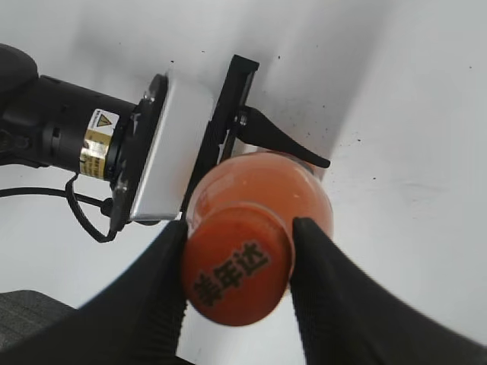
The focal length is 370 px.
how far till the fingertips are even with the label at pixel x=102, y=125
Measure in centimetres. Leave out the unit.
11.9
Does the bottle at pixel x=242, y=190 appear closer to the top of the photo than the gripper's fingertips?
yes
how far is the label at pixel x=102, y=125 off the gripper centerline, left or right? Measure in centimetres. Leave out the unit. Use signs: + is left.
8.1
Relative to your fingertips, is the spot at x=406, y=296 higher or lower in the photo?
lower
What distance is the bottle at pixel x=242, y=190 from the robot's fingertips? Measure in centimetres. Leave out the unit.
1.8
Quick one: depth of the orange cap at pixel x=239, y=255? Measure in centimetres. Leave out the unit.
9.2
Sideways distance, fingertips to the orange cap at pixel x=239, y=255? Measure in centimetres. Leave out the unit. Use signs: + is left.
0.1
